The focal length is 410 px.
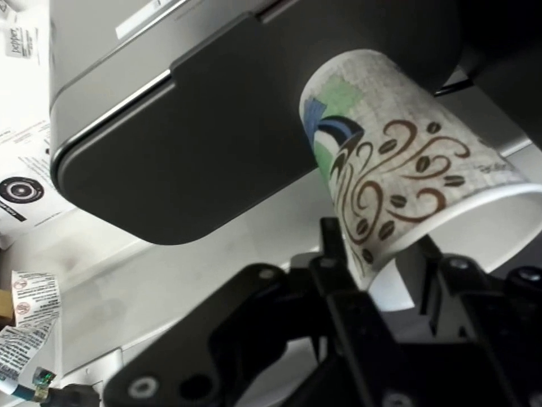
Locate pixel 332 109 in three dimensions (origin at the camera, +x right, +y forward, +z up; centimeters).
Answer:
(3.0, 19.9, 4.5)

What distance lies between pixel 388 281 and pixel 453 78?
18.2 centimetres

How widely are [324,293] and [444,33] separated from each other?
18.4 centimetres

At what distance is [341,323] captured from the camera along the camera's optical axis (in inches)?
3.59

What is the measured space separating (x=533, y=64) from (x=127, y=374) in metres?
0.226

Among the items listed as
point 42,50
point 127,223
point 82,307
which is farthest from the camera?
point 82,307

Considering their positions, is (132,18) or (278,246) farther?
(278,246)

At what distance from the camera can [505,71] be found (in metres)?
0.230

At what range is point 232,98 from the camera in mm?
215

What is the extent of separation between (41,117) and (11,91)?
3.4 centimetres

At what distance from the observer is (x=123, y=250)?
18.49 inches

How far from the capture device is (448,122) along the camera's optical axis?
0.171 meters

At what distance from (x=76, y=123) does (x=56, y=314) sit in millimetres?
267

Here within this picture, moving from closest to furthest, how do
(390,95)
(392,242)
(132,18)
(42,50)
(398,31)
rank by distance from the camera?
1. (392,242)
2. (390,95)
3. (398,31)
4. (132,18)
5. (42,50)

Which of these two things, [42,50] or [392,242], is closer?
[392,242]

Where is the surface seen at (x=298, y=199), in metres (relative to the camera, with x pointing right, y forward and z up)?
(0.029, 0.426, 0.004)

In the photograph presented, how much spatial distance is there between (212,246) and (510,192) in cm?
33.5

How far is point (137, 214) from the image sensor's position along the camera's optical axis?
25.8cm

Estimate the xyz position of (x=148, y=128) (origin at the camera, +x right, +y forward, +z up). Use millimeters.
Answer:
(-62, 214, 38)

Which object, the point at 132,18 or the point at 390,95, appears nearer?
the point at 390,95

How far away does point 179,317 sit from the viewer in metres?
0.415

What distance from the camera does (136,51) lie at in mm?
220

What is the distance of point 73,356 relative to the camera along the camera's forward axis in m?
0.436
